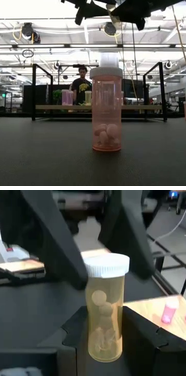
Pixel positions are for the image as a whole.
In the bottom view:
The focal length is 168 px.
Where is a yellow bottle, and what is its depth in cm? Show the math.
Pixel: (104, 319)
Opposite edges: (86, 307), (122, 307)
Apparent size = 122 - 86 = 36 px
Physical size ≈ 2.0 cm
Depth = focal length × physical size / apparent size = 168 × 2.0 / 36 = 9.3 cm
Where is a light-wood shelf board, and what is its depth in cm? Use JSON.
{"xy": [153, 309], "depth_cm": 43.0}
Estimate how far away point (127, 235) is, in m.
0.117
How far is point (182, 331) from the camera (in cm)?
37.4
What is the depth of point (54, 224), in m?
0.092
